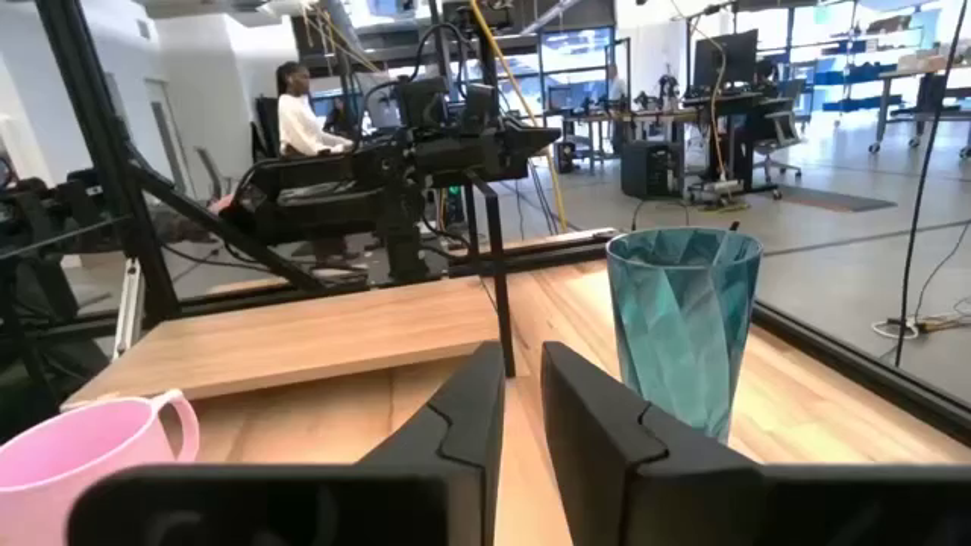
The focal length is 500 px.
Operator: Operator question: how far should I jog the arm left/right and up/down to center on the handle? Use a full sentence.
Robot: In the wrist camera view, aligning the jaws with the handle takes a move of 23.4 centimetres left and 15.0 centimetres down.
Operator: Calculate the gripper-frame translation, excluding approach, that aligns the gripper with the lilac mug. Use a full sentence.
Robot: To center the lilac mug on the tool axis, the gripper moves 26.7 centimetres left and 16.3 centimetres down.
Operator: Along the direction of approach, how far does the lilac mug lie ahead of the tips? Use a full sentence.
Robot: Along the tool axis, the lilac mug sits beyond the tool tip by 17.4 centimetres.
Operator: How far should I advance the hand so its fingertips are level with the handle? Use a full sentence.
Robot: Counting only the direction the gripper points, the handle is ahead of the jaw tips by 20.5 centimetres.
